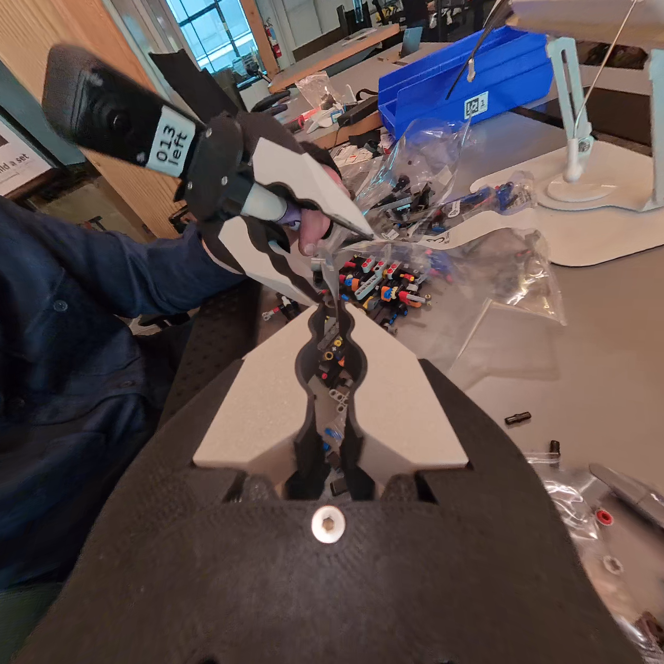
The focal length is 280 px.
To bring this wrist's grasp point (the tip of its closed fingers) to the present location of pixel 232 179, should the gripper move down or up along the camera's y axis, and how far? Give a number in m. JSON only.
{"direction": "up", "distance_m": 0.091}

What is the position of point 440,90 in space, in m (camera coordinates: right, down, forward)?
(0.194, -0.431, 0.497)

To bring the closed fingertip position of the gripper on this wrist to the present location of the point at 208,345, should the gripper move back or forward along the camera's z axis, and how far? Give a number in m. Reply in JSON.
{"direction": "forward", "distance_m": 0.186}

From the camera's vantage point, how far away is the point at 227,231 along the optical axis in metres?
0.20

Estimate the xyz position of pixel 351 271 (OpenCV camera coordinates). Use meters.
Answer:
(0.023, -0.072, 0.329)

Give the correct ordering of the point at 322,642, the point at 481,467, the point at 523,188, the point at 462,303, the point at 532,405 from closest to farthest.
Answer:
the point at 322,642 < the point at 481,467 < the point at 532,405 < the point at 462,303 < the point at 523,188

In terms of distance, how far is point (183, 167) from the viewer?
214mm

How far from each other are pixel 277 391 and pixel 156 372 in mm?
398

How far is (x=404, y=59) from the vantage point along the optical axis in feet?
3.59

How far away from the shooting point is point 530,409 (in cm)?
19.9

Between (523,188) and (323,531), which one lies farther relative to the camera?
(523,188)

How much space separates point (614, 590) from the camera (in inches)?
4.82

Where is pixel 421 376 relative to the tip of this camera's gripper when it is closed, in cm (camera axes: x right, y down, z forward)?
(2.8, 2.9, -6.5)

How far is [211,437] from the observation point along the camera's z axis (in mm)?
68

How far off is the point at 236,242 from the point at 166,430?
0.510ft

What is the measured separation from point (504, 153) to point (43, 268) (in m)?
0.65

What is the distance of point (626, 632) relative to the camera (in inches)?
4.38

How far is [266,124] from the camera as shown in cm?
17.7

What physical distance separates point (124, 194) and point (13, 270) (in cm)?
52.9

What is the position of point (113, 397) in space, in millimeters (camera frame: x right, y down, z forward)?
(-251, 76, 321)

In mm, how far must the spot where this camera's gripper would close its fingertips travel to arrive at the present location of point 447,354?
144

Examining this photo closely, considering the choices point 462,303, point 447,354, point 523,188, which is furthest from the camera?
point 523,188

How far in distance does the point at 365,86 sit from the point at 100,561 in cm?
139.0

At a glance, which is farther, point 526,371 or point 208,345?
point 208,345

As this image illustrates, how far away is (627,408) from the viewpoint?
0.18 meters

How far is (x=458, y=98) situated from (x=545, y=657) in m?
0.69

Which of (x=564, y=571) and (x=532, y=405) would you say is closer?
(x=564, y=571)
